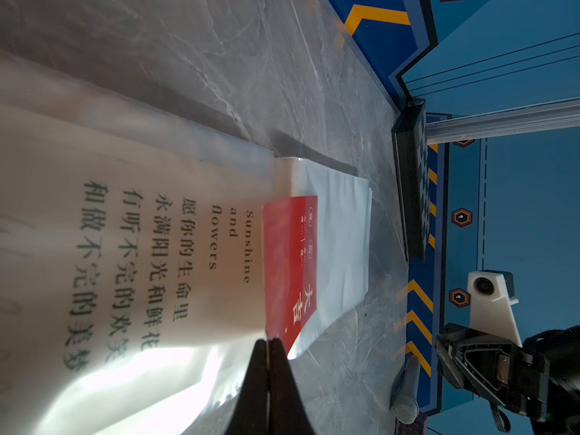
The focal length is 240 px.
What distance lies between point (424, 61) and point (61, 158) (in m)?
0.521

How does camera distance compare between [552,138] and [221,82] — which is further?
[552,138]

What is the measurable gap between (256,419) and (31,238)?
0.081 metres

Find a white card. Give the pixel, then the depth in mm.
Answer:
(155, 256), 98 mm

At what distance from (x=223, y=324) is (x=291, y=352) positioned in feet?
0.246

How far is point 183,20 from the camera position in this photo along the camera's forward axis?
126mm

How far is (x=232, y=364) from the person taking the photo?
13.8cm

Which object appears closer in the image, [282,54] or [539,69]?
[282,54]

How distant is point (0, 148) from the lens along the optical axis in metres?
0.062

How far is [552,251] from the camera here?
586mm

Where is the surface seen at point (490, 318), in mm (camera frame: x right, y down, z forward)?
(258, 122, 340)

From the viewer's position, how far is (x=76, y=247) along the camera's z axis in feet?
0.250

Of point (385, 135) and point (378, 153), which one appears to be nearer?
point (378, 153)

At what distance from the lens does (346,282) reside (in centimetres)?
27.9

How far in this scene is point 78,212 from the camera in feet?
0.252

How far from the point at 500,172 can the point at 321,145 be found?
2.014 feet

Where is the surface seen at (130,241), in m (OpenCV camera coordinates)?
(-0.063, 0.009, 0.090)

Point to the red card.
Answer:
(287, 263)

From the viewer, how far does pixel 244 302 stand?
141 mm
